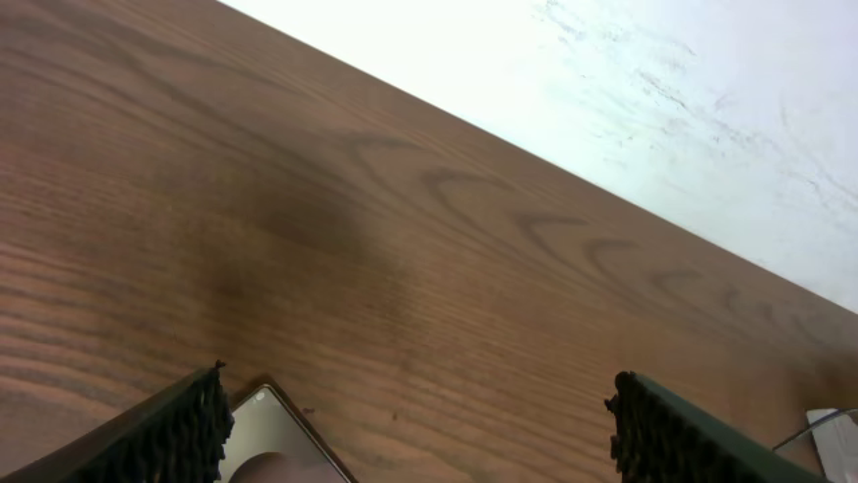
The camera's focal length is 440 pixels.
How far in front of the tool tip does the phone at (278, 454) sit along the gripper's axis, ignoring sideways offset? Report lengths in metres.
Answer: 0.110 metres in the pointing direction.
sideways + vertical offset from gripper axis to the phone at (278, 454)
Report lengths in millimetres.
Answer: It's 94 millimetres to the left and 161 millimetres down in the gripper's frame.
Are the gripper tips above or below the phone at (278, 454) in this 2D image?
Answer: In the 2D image, the gripper tips are above the phone at (278, 454).
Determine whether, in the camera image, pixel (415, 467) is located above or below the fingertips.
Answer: In the camera image, pixel (415, 467) is below the fingertips.
